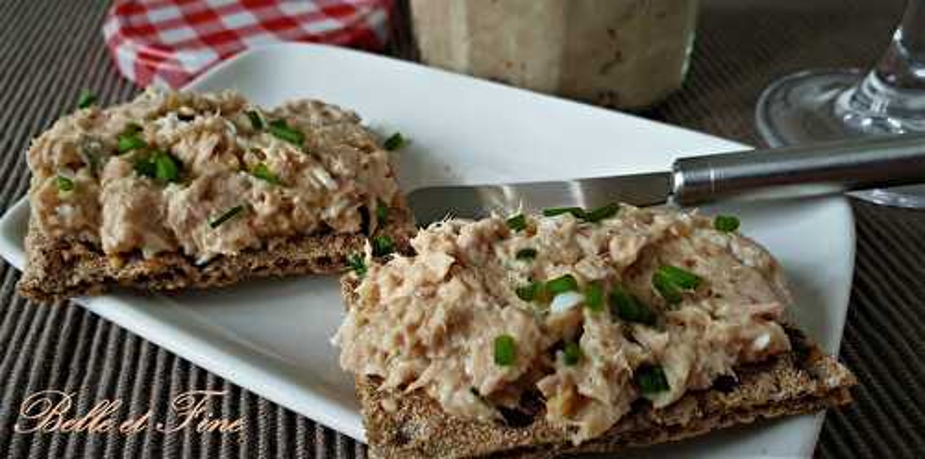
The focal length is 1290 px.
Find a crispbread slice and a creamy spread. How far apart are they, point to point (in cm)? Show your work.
Crispbread slice: pixel (182, 271), depth: about 36.0 cm
Creamy spread: pixel (611, 343), depth: about 30.6 cm
Difference in the image plane: about 11.4 cm
Depth difference = 36.0 - 30.6 = 5.4 cm
Total distance = sqrt(difference in the image plane^2 + depth difference^2) = sqrt(11.4^2 + 5.4^2) = 12.6 cm
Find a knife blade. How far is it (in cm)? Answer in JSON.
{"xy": [537, 197], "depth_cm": 39.0}
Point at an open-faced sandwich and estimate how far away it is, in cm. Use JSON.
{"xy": [204, 195], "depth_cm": 35.7}
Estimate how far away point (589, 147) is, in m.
0.41
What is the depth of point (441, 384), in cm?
30.8
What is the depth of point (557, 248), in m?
0.33
